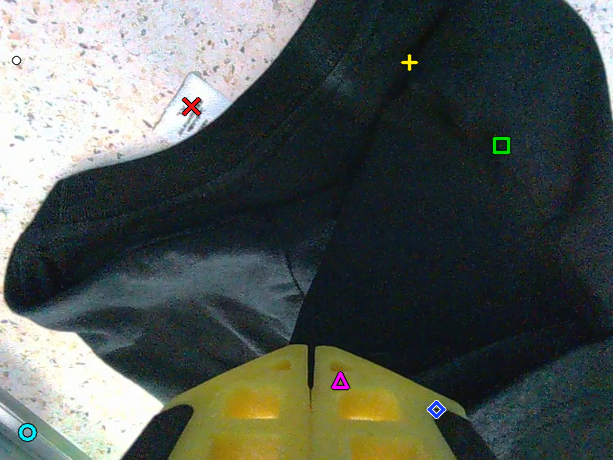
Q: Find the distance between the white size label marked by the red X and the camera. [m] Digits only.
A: 0.157
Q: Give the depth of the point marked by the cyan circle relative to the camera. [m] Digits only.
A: 0.173
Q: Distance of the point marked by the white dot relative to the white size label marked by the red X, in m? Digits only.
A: 0.070
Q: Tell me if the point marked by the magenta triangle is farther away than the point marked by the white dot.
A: no
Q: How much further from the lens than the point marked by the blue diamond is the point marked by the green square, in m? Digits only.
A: 0.097
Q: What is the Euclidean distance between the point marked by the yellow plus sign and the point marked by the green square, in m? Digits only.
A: 0.053
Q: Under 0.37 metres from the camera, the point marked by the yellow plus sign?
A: yes
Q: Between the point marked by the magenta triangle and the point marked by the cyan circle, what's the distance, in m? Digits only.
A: 0.183
